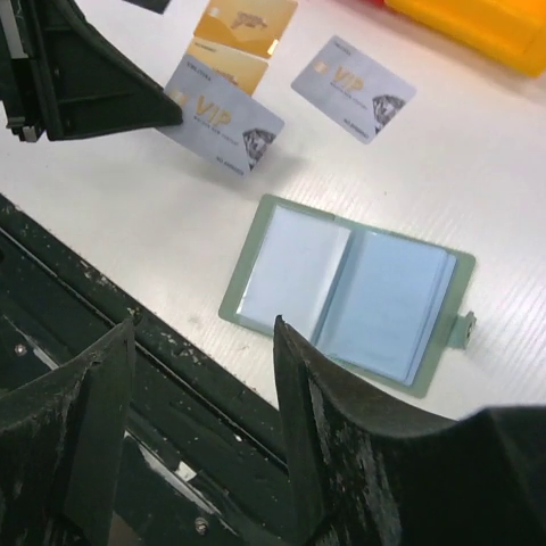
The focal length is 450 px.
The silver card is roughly 5.2 cm across.
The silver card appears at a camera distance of 30.2 cm.
